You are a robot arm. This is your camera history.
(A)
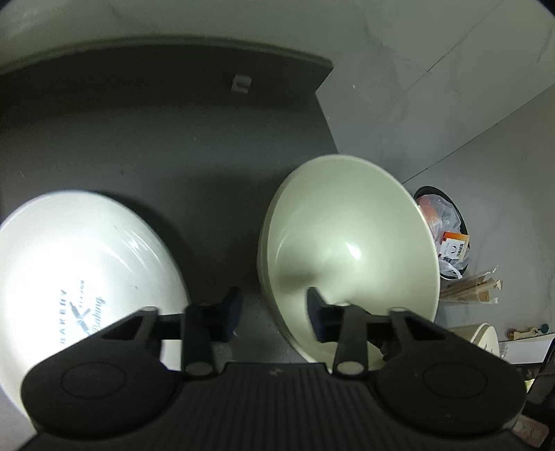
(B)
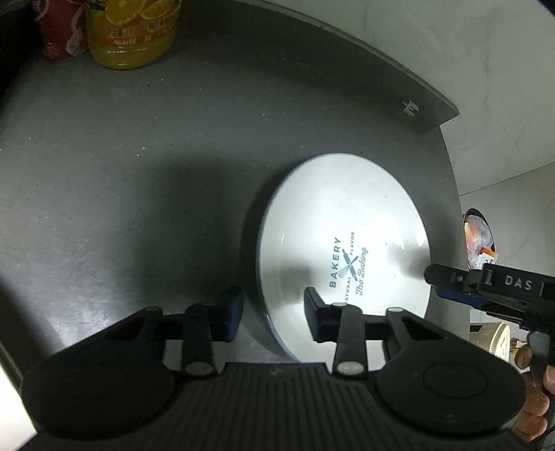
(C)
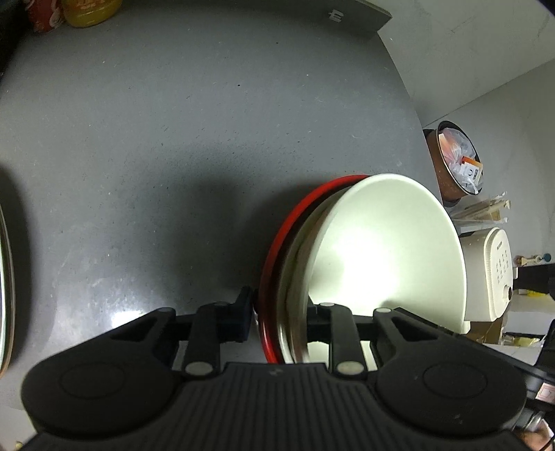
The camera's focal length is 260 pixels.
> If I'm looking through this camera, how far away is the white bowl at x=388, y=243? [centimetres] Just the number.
18.9
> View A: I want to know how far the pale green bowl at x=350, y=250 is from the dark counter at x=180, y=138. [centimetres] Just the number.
17.5
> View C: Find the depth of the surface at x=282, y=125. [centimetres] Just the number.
23.1
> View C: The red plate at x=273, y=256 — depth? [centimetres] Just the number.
14.8
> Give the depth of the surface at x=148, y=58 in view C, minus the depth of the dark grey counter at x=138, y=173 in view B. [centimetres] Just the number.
4.2
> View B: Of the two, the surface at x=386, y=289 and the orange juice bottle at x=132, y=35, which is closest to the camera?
orange juice bottle at x=132, y=35
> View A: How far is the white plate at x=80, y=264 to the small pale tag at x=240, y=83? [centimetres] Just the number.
22.7
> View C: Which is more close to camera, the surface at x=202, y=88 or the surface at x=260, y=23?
surface at x=202, y=88
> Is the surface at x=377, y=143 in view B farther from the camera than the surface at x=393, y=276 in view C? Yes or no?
yes
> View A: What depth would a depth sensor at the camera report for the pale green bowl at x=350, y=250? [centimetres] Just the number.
21.4
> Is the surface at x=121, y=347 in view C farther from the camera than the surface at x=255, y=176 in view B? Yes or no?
no
